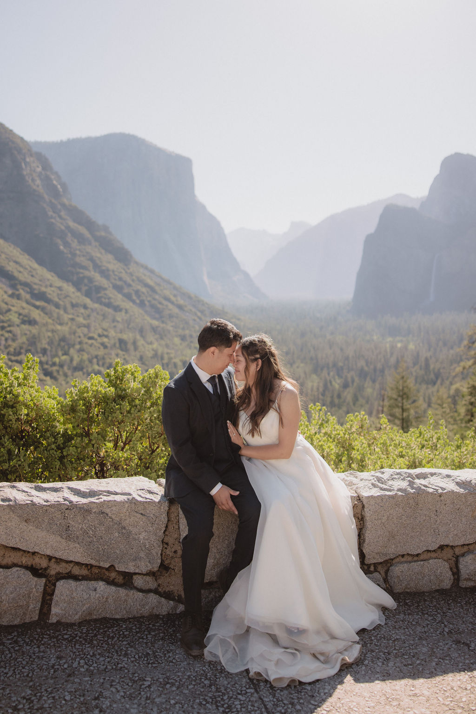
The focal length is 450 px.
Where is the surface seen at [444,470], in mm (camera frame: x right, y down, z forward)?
(1649, 907, 3604)

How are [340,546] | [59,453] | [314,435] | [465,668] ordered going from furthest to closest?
[314,435] > [59,453] > [340,546] > [465,668]

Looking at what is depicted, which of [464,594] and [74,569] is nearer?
[74,569]

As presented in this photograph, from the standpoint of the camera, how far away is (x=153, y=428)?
4.94 m

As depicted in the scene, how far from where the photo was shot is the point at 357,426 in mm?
7309

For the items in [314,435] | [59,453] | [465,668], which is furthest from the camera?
[314,435]

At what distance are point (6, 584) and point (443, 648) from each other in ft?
8.44

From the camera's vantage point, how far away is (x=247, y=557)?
2.80 m

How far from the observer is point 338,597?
293 cm

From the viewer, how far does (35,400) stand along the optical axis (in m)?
4.12

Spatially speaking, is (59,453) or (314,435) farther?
(314,435)

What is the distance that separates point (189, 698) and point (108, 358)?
7737cm

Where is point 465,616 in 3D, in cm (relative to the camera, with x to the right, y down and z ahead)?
(151, 172, 300)

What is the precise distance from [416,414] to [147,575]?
39.9 metres

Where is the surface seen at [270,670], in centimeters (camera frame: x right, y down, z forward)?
(17, 164, 236)

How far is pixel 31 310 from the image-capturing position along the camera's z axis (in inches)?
3034

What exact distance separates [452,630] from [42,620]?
8.28 feet

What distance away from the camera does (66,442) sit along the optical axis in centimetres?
436

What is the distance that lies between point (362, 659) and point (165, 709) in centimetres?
112

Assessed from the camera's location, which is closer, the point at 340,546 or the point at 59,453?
the point at 340,546

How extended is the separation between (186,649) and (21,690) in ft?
2.78

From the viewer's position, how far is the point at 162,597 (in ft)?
9.58

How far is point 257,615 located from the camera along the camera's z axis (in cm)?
257
